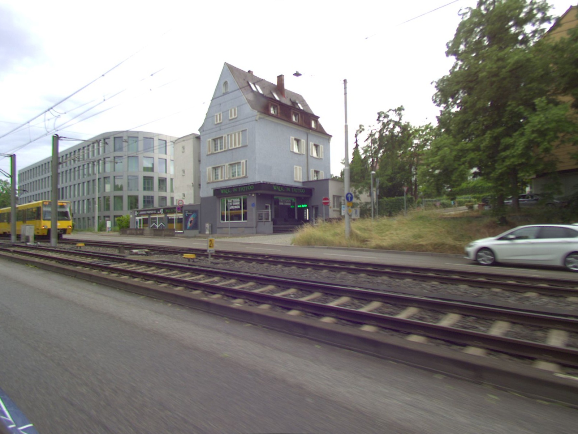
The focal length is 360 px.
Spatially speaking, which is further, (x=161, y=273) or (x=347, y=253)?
(x=347, y=253)

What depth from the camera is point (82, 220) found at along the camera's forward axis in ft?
238

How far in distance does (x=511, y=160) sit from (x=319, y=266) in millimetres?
10825

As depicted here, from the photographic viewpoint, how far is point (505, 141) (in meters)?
17.2

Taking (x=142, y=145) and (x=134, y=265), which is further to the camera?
(x=142, y=145)

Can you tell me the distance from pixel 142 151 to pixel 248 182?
39346mm

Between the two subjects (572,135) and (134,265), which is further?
(572,135)

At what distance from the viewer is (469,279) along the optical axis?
8.48 m

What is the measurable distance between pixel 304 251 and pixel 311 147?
23.7 meters

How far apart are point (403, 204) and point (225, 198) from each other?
1890 cm

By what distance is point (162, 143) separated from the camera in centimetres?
6877

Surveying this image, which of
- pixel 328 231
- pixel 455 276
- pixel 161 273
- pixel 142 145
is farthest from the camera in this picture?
pixel 142 145

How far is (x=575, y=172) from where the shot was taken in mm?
25969

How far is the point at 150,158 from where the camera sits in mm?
66540

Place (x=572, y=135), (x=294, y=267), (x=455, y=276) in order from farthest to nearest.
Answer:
(x=572, y=135)
(x=294, y=267)
(x=455, y=276)

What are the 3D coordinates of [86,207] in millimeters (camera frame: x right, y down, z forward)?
(-40310, -1844, 70887)

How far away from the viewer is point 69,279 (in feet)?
31.9

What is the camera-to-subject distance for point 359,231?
2324 cm

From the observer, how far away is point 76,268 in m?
11.5

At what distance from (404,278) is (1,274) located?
11.8 m

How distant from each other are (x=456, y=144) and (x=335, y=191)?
61.9ft

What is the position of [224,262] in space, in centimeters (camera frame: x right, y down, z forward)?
(-243, 166, 1360)

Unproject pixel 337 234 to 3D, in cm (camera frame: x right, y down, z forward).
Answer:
(330, 116, 2436)
